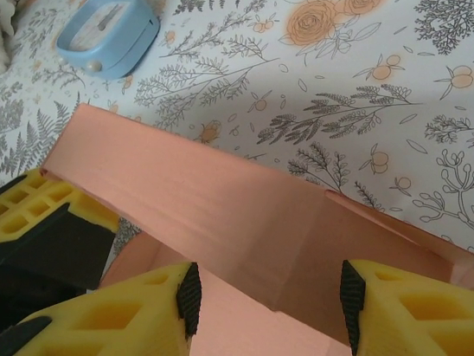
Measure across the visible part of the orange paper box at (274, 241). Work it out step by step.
Actual size ≈ 3.9 cm
Edges: (251, 297), (301, 180)
Size in pixels = √((301 - 251)² + (297 - 180)²) = 127 px
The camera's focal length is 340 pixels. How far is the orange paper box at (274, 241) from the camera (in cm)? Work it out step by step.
Depth = focal length × actual size / size in pixels = 340 × 3.9 / 127 = 10.4 cm
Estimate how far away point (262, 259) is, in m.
0.103
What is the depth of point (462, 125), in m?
0.189
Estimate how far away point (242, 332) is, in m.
0.200
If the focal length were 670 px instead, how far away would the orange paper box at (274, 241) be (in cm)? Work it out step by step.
Depth = focal length × actual size / size in pixels = 670 × 3.9 / 127 = 20.6 cm
